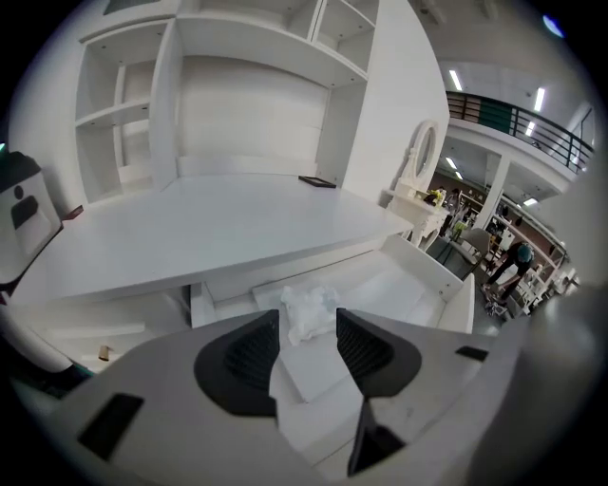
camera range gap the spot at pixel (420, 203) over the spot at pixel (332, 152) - 389 mm
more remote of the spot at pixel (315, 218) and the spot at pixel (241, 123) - the spot at pixel (241, 123)
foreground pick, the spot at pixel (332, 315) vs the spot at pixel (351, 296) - the spot at pixel (332, 315)
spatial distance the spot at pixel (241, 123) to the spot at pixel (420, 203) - 1383 mm
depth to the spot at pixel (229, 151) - 527 mm
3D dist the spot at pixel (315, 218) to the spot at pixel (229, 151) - 564 mm
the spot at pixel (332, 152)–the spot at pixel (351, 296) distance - 668 mm
